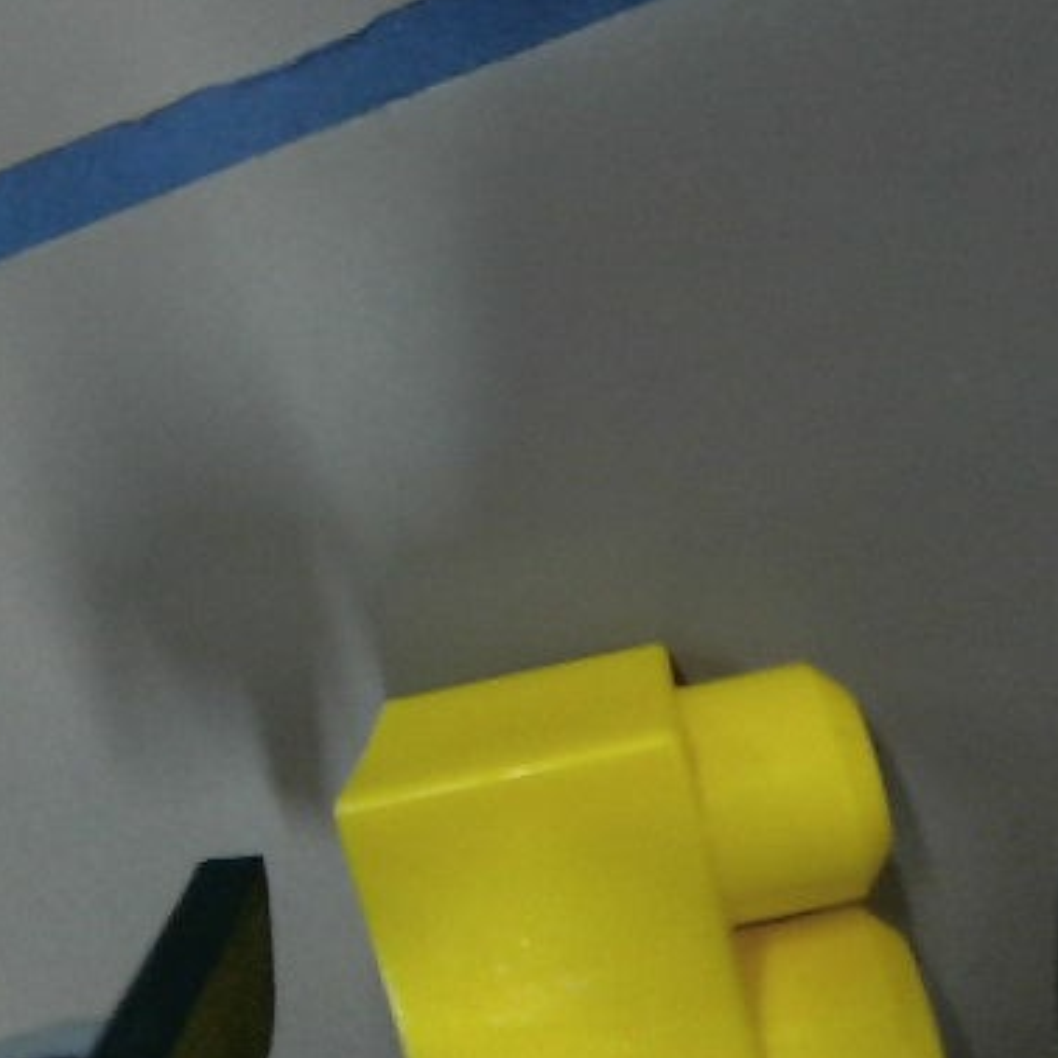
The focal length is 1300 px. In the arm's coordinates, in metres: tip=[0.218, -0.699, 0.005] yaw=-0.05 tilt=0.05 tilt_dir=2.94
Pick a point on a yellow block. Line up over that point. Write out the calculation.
Yellow block: at (566, 877)
Spot straight below the gripper: (673, 871)
Error right in the picture ~ -0.012 m
Error up in the picture ~ 0.010 m
Picture right, in the arm's axes = (cos(yaw), sin(yaw)) = (cos(-0.05), sin(-0.05)) = (0.999, -0.050)
Picture up, in the arm's axes = (-sin(yaw), cos(yaw)) = (0.050, 0.999)
Move = error right * picture right + error up * picture up = -0.012 * (0.999, -0.050) + 0.010 * (0.050, 0.999) = (-0.011, 0.011) m
Goal = tip + move = (0.218, -0.699) + (-0.011, 0.011) = (0.207, -0.688) m
Length of the move = sqrt((-0.011)**2 + 0.011**2) = 0.016 m
Lined up before the move (within 0.02 m)? 0.016 < 0.02, so yes
